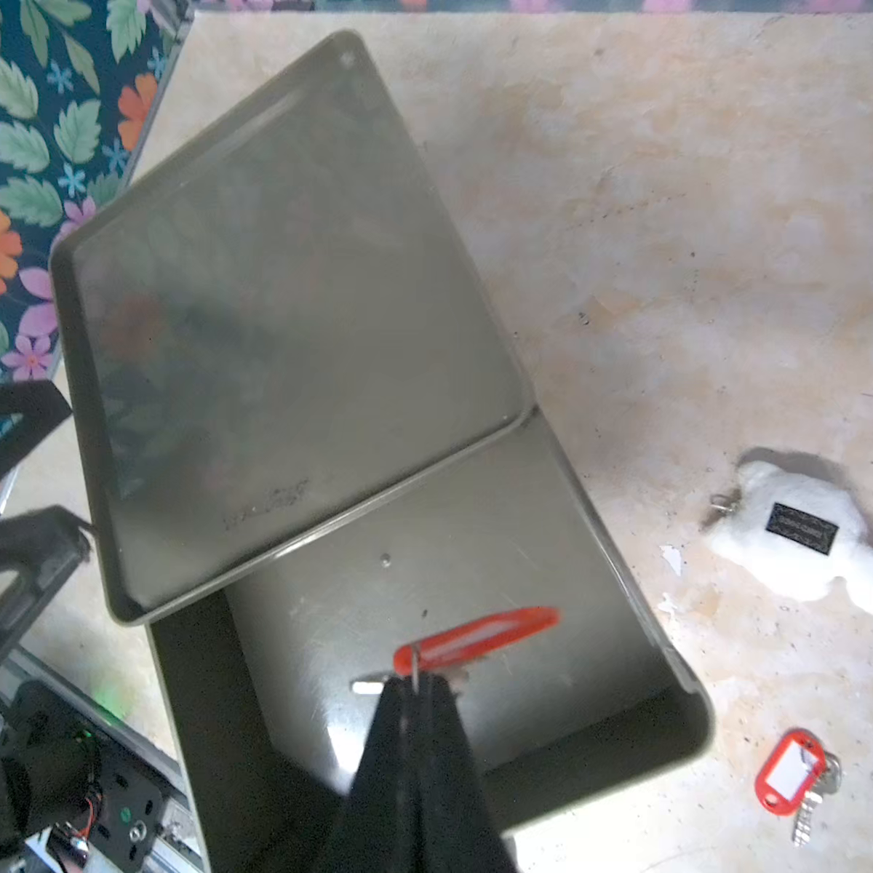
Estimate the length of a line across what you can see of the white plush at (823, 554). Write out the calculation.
True span ≈ 6.4 cm
Opposite edges: (808, 600), (844, 491)
Apparent span = √((844 - 808)² + (600 - 491)²) = 115 px
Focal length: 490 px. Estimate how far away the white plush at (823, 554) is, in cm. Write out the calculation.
Distance from the camera = focal length · true span / apparent span = 490 · 6.4 / 115 = 27.3 cm
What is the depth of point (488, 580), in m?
0.226
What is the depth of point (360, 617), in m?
0.242
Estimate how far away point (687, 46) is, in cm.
39.9
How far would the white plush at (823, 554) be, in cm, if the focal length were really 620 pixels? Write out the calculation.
Distance from the camera = focal length · true span / apparent span = 620 · 6.4 / 115 = 34.5 cm
